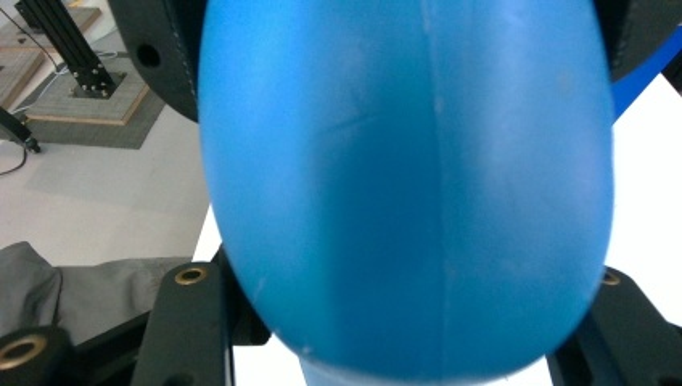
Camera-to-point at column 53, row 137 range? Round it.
132 cm

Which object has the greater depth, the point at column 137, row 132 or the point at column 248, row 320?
The point at column 137, row 132

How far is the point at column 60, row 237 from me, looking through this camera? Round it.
109 cm

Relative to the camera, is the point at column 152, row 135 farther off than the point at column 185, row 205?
Yes

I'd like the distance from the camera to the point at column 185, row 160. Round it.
126 cm

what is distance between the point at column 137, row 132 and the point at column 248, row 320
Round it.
149 cm

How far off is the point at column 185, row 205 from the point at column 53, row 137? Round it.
66 cm

